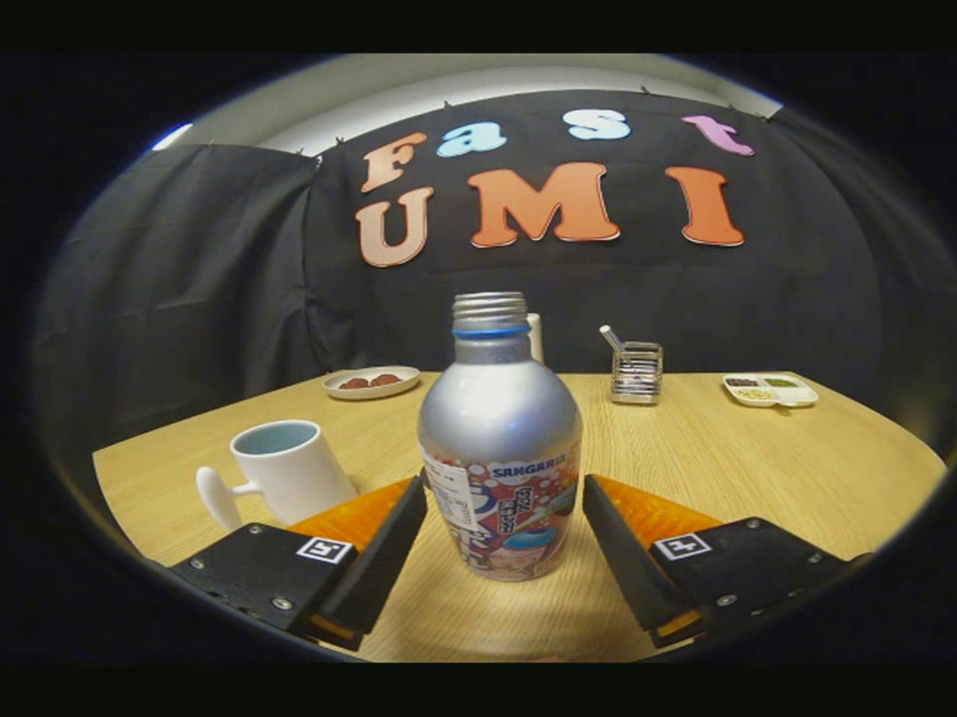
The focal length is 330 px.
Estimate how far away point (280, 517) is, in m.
0.190
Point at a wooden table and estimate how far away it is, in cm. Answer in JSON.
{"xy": [745, 458], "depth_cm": 25.9}
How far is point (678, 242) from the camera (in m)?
0.655
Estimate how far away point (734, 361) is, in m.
0.688
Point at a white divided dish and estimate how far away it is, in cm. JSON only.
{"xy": [770, 389], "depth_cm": 40.8}
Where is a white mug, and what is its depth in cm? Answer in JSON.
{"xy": [286, 478], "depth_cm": 18.1}
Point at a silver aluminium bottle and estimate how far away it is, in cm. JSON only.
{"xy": [500, 448], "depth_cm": 11.6}
